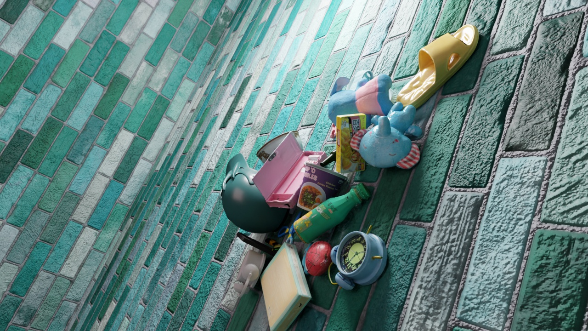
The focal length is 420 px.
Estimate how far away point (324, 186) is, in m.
1.091
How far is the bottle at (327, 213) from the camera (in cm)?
107.8
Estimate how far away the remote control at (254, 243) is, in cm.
122.9
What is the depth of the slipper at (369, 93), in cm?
125.1
